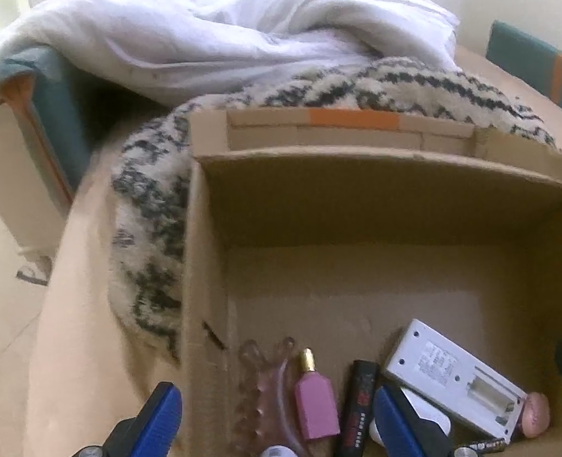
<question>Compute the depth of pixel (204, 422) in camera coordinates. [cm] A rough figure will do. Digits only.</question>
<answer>14</answer>
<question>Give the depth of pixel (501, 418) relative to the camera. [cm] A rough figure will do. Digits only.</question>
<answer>18</answer>
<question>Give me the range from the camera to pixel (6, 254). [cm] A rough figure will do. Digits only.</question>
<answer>98</answer>
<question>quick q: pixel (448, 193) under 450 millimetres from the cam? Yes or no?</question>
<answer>yes</answer>
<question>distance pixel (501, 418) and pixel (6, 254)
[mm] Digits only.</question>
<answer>1439</answer>
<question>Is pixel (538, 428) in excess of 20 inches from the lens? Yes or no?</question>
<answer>no</answer>
